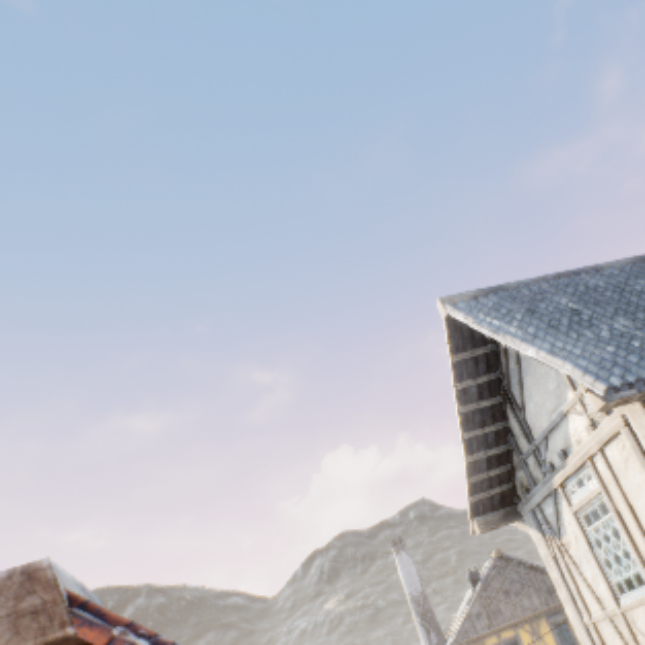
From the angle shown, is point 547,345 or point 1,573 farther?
point 547,345

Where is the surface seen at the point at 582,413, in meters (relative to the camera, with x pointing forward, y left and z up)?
(8.23, -3.45, -1.23)

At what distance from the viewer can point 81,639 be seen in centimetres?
267

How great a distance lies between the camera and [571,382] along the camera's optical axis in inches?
329

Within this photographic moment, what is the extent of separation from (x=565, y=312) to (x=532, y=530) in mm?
3686

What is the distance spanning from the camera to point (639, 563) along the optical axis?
7304mm

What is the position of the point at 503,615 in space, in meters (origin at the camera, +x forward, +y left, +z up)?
(25.97, -7.80, -12.62)

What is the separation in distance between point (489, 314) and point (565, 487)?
2.71m

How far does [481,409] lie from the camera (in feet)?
33.7

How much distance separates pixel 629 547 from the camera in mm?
7457

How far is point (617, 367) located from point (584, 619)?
4.47 meters

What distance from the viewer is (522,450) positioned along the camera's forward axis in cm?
1007

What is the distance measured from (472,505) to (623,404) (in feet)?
14.5

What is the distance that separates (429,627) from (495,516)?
23509mm

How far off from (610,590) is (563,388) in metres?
2.81

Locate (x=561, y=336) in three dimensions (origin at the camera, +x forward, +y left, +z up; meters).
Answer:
(8.10, -3.07, -0.22)

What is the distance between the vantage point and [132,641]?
2.54m

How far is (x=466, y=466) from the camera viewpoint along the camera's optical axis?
405 inches

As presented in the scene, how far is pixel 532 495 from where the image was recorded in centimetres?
990

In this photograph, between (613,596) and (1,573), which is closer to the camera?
(1,573)
